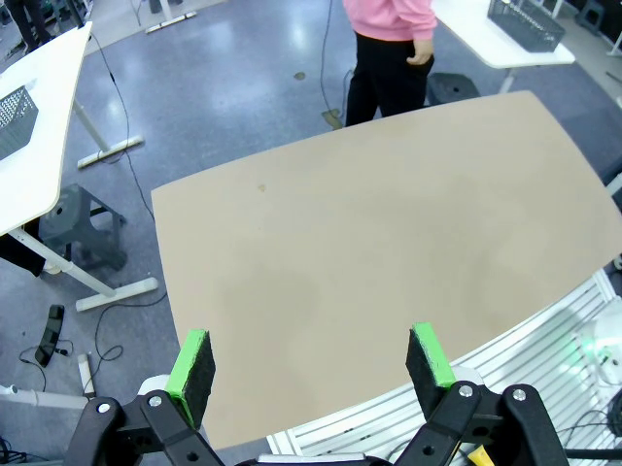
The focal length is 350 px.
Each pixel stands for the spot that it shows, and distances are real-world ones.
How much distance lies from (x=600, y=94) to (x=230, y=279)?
3542mm

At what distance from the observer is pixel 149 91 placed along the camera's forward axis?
2234 mm

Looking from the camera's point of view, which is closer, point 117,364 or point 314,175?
point 314,175

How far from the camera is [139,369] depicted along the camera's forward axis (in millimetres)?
1446

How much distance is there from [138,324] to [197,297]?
1.085 metres

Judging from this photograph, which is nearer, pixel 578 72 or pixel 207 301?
pixel 207 301

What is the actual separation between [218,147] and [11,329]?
1696 millimetres

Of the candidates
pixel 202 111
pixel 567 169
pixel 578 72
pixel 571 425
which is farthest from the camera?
pixel 578 72

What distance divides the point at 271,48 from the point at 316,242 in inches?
87.32

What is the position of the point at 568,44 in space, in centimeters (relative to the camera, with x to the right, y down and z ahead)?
(276.0, -209.5, 260.9)

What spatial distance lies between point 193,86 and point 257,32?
0.761 m

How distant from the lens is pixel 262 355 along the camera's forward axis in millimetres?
631

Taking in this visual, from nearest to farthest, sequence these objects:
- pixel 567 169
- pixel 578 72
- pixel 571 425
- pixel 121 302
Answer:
pixel 571 425
pixel 567 169
pixel 121 302
pixel 578 72

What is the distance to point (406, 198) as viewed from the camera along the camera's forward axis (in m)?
0.768

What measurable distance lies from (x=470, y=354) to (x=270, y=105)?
1870 mm

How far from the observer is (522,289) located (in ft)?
2.191

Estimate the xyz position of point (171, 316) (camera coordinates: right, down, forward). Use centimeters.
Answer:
(-65.2, 36.3, 155.6)

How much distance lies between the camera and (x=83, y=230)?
53.60 inches

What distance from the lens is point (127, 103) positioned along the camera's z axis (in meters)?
2.194

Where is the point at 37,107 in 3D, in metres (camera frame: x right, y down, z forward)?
(-1.043, -0.509, 0.995)

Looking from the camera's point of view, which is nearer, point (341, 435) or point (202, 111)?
point (341, 435)

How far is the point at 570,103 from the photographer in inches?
85.16

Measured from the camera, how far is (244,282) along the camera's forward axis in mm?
695
